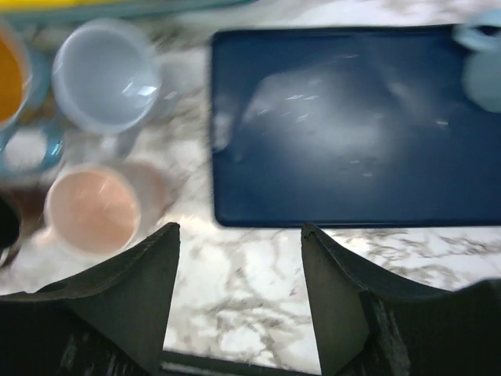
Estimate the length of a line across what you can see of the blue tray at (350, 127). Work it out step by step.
Actual size ≈ 21.7 cm
Edge pixels: (354, 28), (357, 226)
Size in the image = √((357 − 354)² + (226 − 28)²) = 198 px
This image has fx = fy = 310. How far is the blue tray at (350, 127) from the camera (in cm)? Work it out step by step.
Depth = focal length × actual size / size in the image = 310 × 21.7 / 198 = 34.0 cm
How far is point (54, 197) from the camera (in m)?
0.28
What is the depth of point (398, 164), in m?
0.35
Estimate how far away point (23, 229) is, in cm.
28.7
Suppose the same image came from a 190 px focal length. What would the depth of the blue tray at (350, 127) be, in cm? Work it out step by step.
Depth = focal length × actual size / size in the image = 190 × 21.7 / 198 = 20.8 cm
